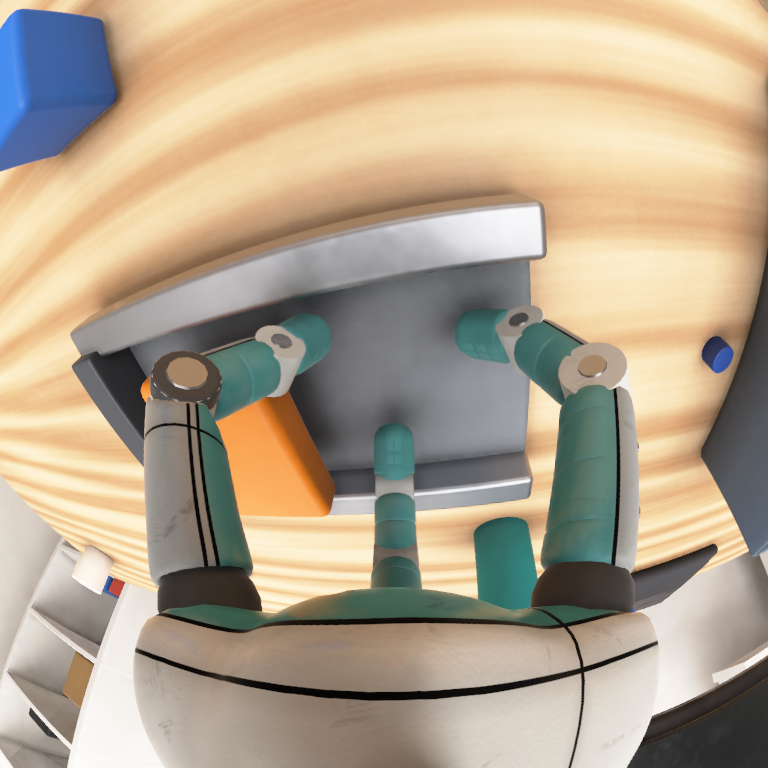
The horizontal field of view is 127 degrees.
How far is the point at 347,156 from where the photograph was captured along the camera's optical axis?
0.11m

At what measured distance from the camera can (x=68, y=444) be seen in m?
0.24

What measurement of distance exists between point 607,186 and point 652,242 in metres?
0.03

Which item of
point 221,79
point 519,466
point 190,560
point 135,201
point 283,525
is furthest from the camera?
point 283,525

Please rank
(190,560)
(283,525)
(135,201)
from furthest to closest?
(283,525)
(135,201)
(190,560)

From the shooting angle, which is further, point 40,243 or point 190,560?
point 40,243

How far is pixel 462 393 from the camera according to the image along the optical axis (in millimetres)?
156

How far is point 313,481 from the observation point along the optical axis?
144 mm

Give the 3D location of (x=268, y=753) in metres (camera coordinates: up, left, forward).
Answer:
(-0.031, 0.010, 0.016)

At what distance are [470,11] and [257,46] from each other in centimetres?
7.7

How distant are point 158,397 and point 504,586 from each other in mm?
220

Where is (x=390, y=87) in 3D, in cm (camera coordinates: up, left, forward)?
(10.2, -0.2, 8.9)

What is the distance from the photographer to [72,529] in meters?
0.43

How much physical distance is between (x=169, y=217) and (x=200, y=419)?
11.2 centimetres

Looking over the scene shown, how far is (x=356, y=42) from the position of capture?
0.08 m

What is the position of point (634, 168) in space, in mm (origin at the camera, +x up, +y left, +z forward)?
(85, -99, 93)

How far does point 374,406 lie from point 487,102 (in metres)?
0.14

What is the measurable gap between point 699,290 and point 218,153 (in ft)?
0.74

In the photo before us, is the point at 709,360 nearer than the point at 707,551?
Yes

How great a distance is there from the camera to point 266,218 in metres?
0.12

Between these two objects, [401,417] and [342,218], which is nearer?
[342,218]

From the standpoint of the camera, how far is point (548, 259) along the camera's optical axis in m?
0.12

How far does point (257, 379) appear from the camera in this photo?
0.09 m
